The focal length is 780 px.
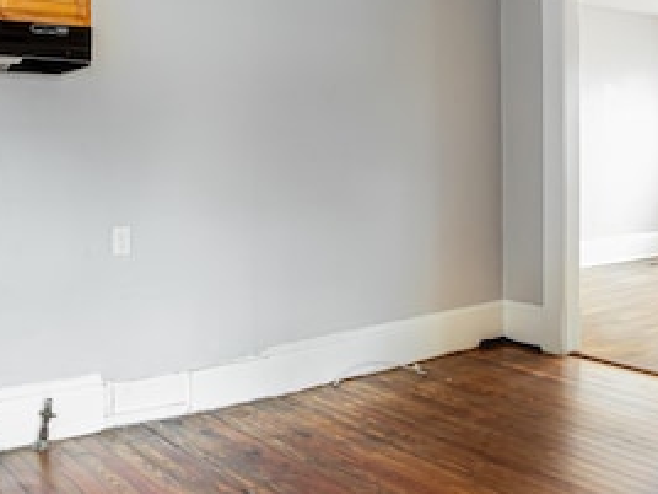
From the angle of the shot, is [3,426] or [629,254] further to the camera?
[629,254]

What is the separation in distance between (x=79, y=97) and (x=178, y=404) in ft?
4.85

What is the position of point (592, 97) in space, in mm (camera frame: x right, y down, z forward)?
(2620, -1565, 8515)

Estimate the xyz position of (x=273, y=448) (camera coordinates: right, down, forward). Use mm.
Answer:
(-250, 822, 3363)

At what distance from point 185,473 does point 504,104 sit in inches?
124

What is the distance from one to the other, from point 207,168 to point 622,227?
21.0 ft

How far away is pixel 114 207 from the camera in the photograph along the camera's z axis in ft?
11.0

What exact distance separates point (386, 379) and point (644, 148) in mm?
6016

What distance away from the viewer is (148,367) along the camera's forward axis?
356 centimetres

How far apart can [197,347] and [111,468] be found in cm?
82

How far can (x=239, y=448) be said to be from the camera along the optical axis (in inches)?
132

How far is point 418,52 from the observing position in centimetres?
460

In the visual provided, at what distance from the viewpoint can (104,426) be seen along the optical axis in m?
3.39

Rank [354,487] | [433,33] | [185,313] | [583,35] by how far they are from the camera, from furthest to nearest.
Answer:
[583,35] > [433,33] > [185,313] > [354,487]

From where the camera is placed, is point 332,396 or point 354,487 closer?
point 354,487

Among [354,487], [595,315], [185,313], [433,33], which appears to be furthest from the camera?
[595,315]

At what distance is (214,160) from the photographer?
3.70 meters

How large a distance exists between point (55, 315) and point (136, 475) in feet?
2.43

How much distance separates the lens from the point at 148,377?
3.55 meters

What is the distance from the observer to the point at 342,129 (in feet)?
14.0

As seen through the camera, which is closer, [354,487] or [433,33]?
[354,487]

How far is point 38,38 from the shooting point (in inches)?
105

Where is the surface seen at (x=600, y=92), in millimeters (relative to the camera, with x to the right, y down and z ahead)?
(2718, -1630, 8599)
